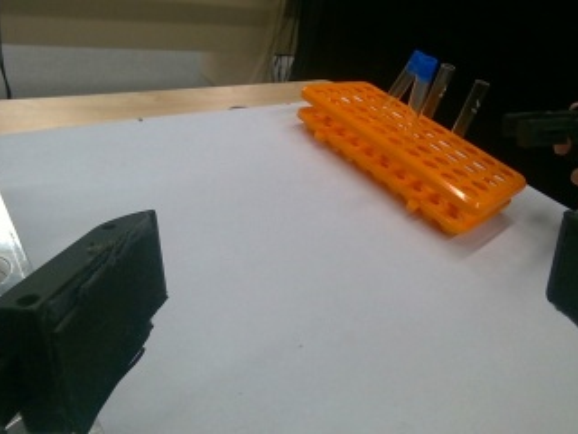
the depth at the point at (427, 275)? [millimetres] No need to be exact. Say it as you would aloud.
three hundred fifteen millimetres
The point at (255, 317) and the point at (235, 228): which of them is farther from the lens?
the point at (235, 228)
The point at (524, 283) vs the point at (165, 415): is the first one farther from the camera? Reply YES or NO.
YES
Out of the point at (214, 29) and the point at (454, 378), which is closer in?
the point at (454, 378)
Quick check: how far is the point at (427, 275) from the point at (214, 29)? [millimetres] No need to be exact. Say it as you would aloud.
one thousand six hundred thirty-seven millimetres
